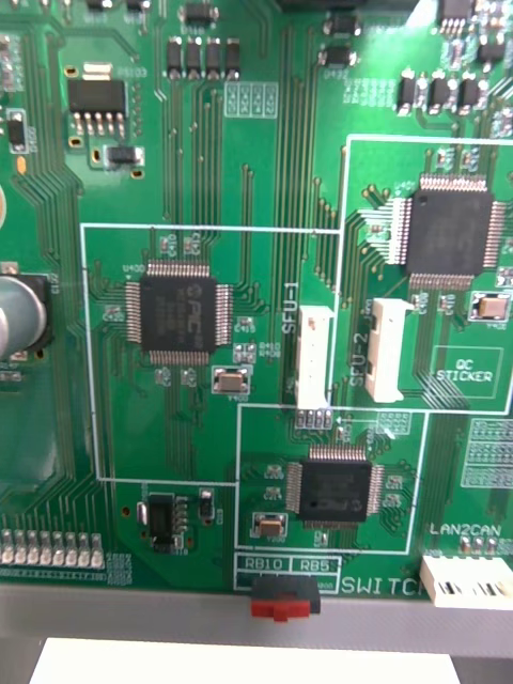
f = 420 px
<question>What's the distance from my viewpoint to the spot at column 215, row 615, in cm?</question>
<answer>I'd estimate 6.7 centimetres.</answer>
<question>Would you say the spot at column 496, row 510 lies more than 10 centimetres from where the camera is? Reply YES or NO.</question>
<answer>NO</answer>
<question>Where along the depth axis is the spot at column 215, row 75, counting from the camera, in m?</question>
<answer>Roughly 0.049 metres from the viewpoint.</answer>
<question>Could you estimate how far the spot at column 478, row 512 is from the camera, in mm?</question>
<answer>It's roughly 62 millimetres from the lens.</answer>
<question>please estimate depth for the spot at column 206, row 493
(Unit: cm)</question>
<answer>The depth is 6.2 centimetres.</answer>
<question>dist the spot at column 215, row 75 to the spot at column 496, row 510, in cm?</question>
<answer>My estimate is 7.0 centimetres.</answer>
